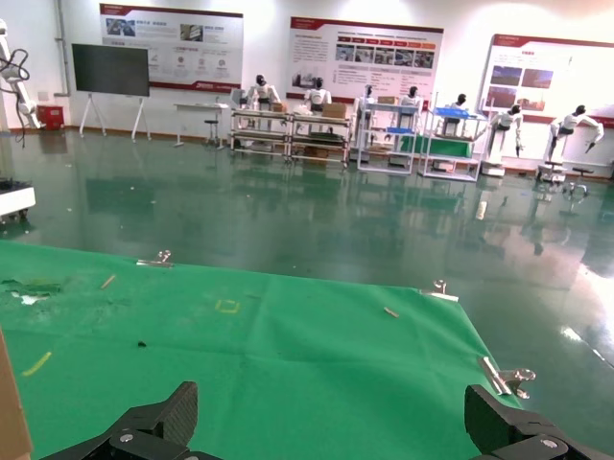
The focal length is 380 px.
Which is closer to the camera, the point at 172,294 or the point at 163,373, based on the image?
the point at 163,373

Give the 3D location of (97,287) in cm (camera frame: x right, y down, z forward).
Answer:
(-37.3, 9.7, 65.8)

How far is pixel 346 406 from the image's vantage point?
0.46 meters

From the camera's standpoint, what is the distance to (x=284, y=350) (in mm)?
551

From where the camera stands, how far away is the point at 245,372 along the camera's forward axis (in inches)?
19.48

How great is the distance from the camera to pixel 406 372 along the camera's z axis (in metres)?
0.53

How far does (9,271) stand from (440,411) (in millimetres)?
756

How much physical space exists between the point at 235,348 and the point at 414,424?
259mm

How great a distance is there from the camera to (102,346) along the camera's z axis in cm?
51.0

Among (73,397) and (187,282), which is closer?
(73,397)

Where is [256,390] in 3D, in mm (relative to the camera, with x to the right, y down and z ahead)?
(-65, 197, 467)

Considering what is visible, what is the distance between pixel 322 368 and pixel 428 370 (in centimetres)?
15.3

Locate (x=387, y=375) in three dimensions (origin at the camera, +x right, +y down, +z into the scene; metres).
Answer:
(0.108, 0.198, 0.518)

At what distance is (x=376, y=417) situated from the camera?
0.44m

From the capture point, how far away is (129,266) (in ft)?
2.46

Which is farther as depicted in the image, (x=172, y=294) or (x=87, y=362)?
(x=172, y=294)

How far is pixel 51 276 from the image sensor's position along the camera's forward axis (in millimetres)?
673

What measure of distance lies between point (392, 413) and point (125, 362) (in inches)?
13.60

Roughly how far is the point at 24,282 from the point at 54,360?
0.832 ft

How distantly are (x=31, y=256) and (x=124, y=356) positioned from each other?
1.358 ft

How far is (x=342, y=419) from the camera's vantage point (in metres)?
0.44
